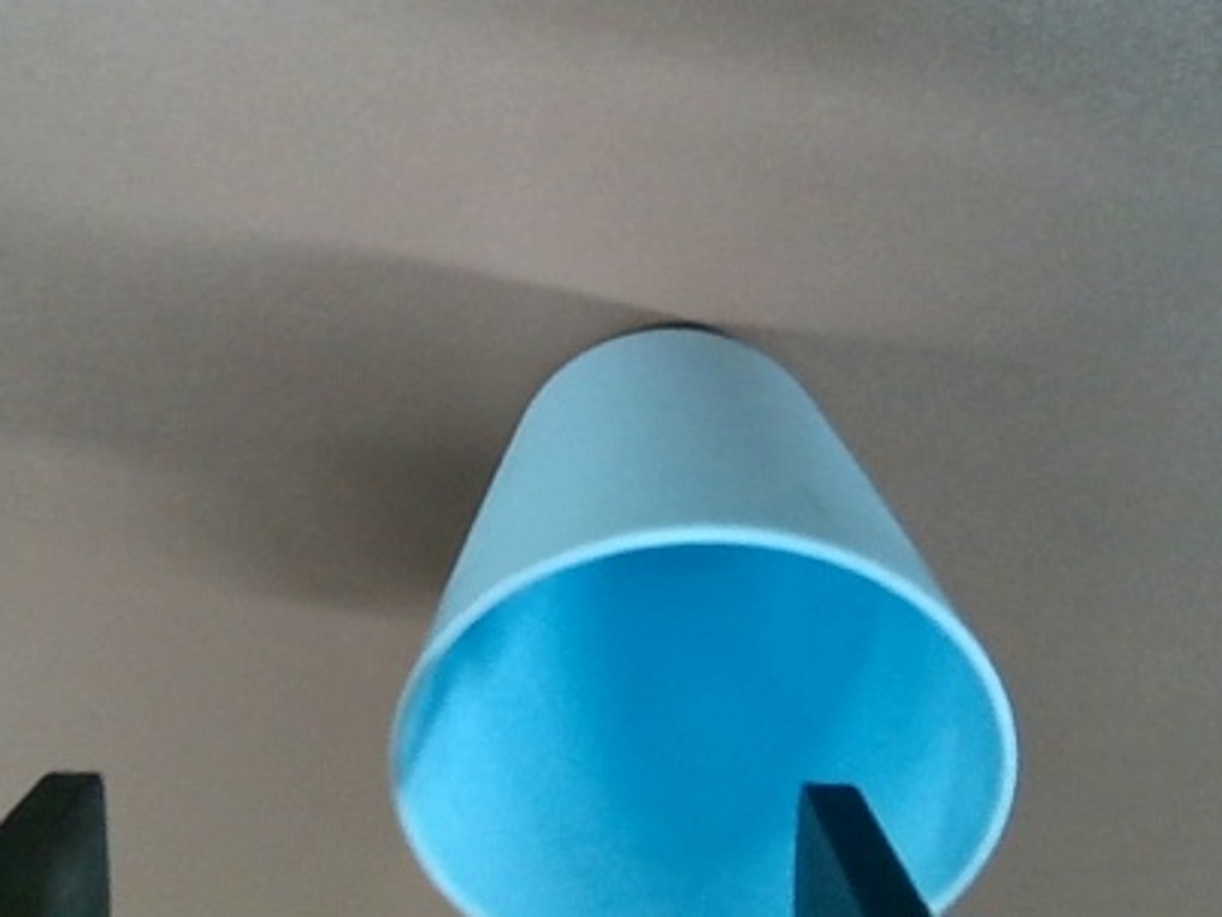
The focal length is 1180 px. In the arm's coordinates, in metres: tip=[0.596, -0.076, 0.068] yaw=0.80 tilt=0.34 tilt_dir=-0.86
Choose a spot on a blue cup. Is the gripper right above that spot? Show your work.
Blue cup: at (688, 627)
Where the gripper would land: (453, 843)
Error right in the picture ≈ 0.039 m
Error up in the picture ≈ -0.006 m, ignoring height (the point only appears above the landing spot because of the viewpoint)
Picture right, in the arm's axes = (cos(yaw), sin(yaw)) = (cos(0.80), sin(0.80)) = (0.697, 0.717)
Picture up, in the arm's axes = (-sin(yaw), cos(yaw)) = (-0.717, 0.697)
Move = error right × picture right + error up × picture up = 0.039 × (0.697, 0.717) + (-0.006) × (-0.717, 0.697) = (0.031, 0.024) m
Goal = tip + move = (0.596, -0.076) + (0.031, 0.024) = (0.627, -0.052) m
Distance to move = √(0.031² + 0.024²) = 0.039 m
Lined up (within 0.02 m)? 0.039 ≥ 0.02, so no
